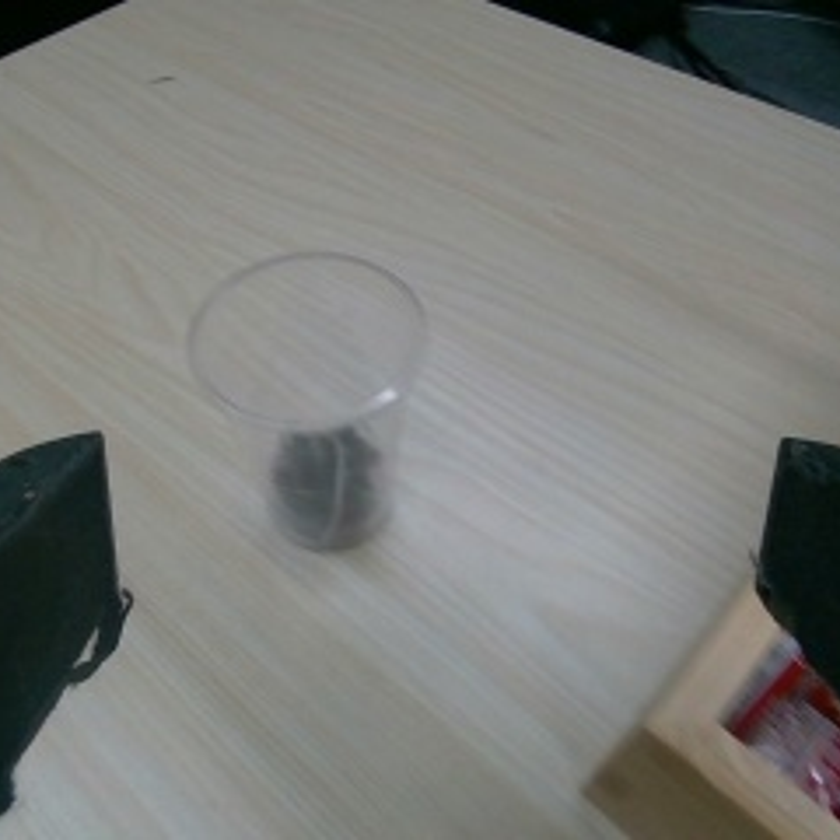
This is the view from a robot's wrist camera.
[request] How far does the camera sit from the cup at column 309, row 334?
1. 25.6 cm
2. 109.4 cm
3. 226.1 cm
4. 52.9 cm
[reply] 1
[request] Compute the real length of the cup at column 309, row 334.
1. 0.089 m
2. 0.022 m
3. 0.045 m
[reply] 1
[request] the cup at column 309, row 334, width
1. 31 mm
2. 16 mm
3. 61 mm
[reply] 3
